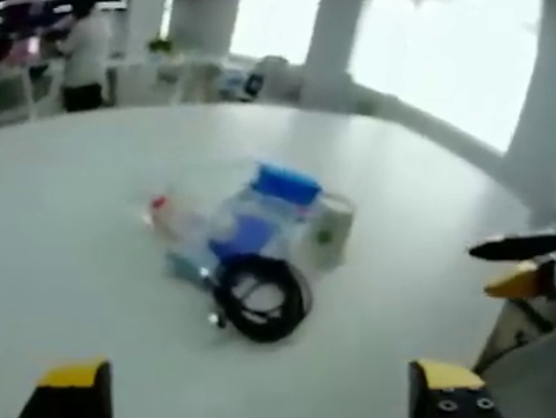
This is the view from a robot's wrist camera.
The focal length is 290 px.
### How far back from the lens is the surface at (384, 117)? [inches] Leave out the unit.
97.8

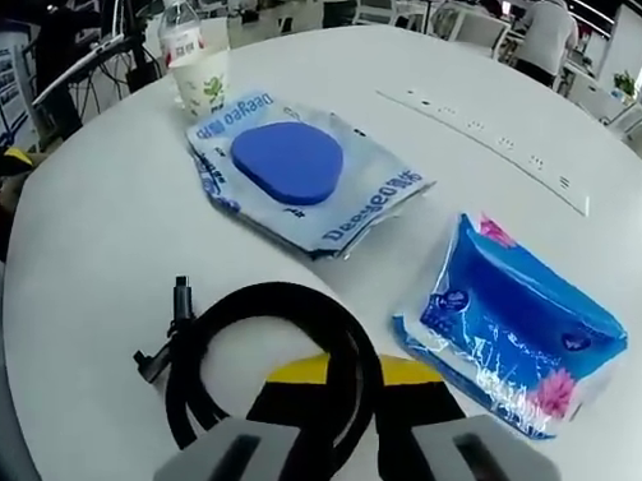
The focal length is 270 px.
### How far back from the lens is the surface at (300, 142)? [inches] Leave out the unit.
8.4

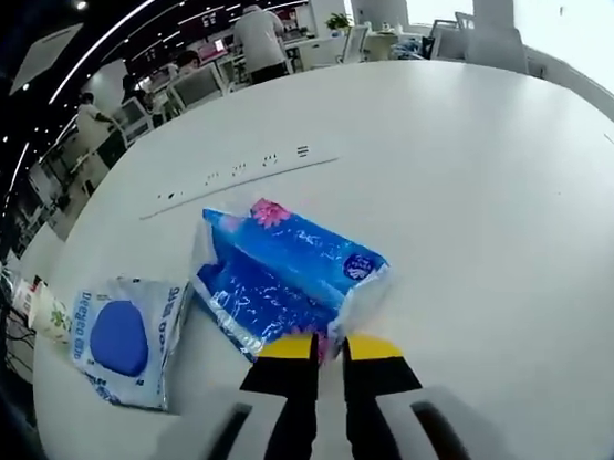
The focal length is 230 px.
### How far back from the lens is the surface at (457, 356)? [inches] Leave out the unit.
3.9

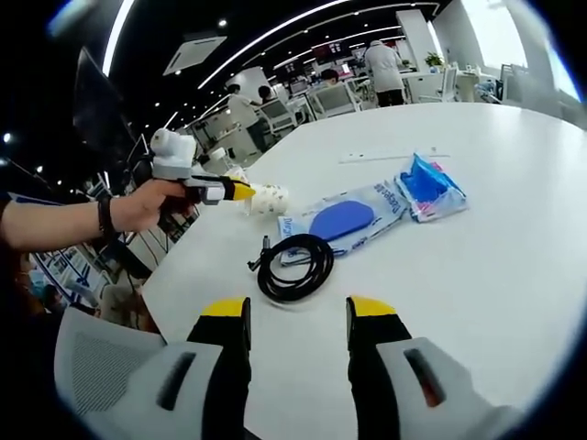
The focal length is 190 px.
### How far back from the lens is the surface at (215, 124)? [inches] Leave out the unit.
185.8

